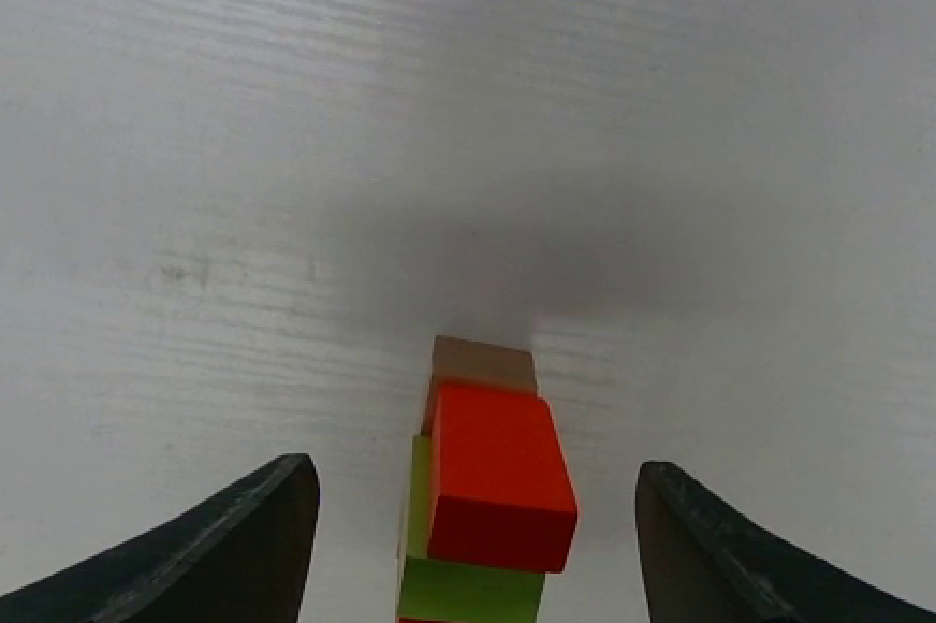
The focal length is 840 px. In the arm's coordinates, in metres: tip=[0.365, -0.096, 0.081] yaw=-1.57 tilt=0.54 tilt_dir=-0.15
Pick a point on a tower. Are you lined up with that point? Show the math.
Tower: pixel (484, 531)
Going straight down, the gripper lands at: (475, 476)
Error right in the image: about 0.001 m
Error up in the image: about -0.006 m
Image right, in the arm's axes = (cos(yaw), sin(yaw)) = (cos(-1.57), sin(-1.57)) = (0.001, -1.000)
Image up, in the arm's axes = (-sin(yaw), cos(yaw)) = (1.000, 0.001)
Move = error right * image right + error up * image up = 0.001 * (0.001, -1.000) + (-0.006) * (1.000, 0.001) = (-0.006, -0.001) m
New position = tip + move = (0.365, -0.096) + (-0.006, -0.001) = (0.359, -0.097) m
Distance to move = sqrt((-0.006)^2 + (-0.001)^2) = 0.006 m
Lined up (within 0.02 m)? 0.006 < 0.02, so yes
